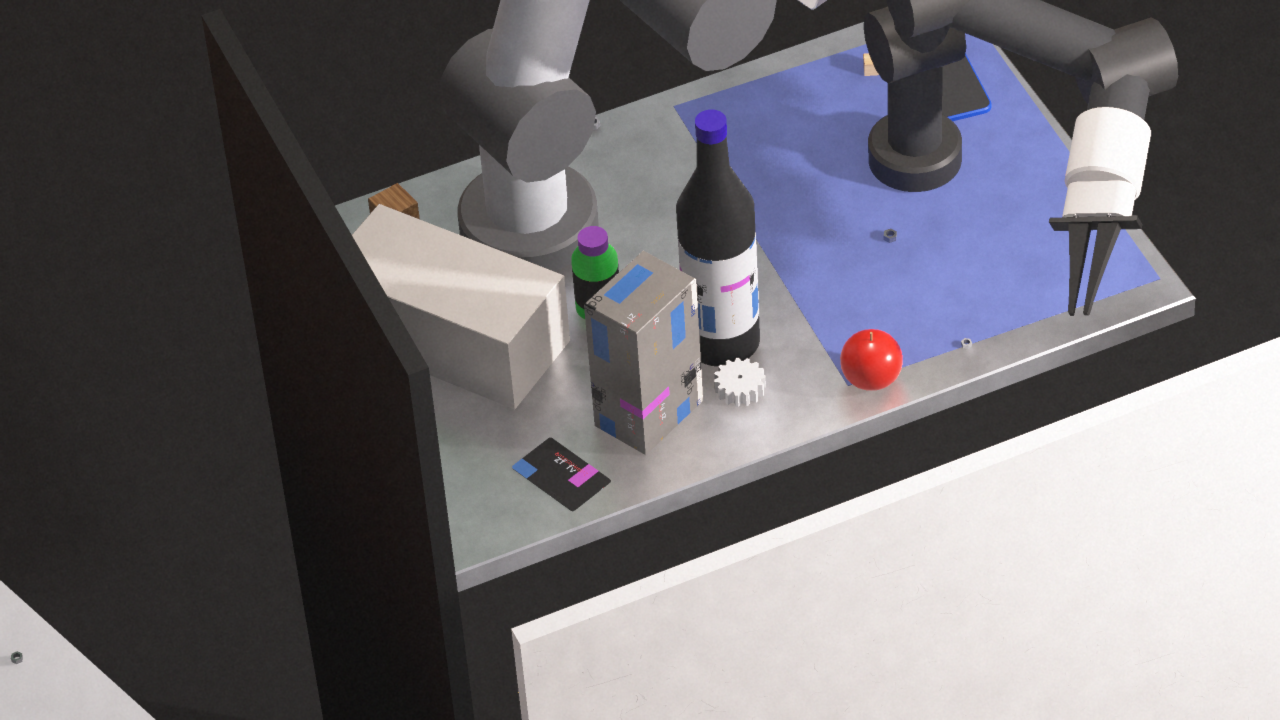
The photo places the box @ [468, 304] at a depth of 4.01 metres.
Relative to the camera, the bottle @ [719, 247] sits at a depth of 3.94 metres.
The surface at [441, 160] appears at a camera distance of 5.53 metres.
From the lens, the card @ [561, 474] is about 3.98 metres away.
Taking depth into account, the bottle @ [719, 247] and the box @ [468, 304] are 0.26 metres apart.
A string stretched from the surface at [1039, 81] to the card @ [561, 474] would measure 1.79 metres.
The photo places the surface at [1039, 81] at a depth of 5.58 metres.
